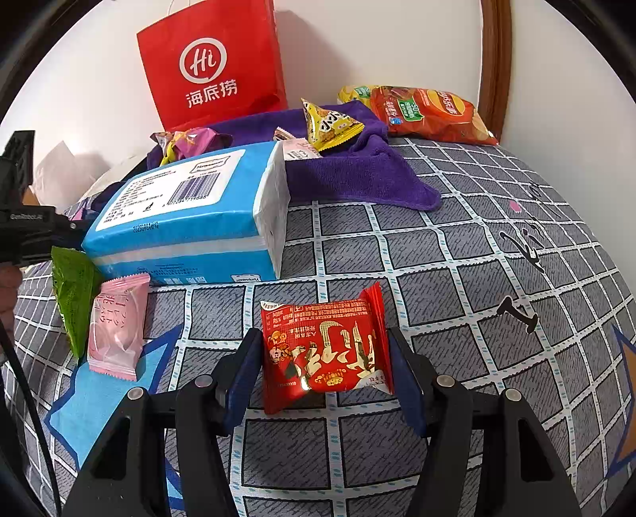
**how far between the blue tissue pack at (x=187, y=223) and the orange chip bag at (x=429, y=113)
(Unit: cm) Number only.**
33.1

**how far between the yellow triangular pack at (x=330, y=123) and point (x=332, y=222)
(Unit: cm) Number only.**
14.3

**how far between the purple towel at (x=358, y=175) and point (x=402, y=432)
(Unit: cm) Number only.**
17.4

**how far between the grey grid-pattern sheet at (x=457, y=255) and the red snack packet at (x=324, y=350)
(Unit: cm) Number only.**
11.1

**how far between point (x=237, y=255) and point (x=347, y=424)
(Unit: cm) Number only.**
10.1

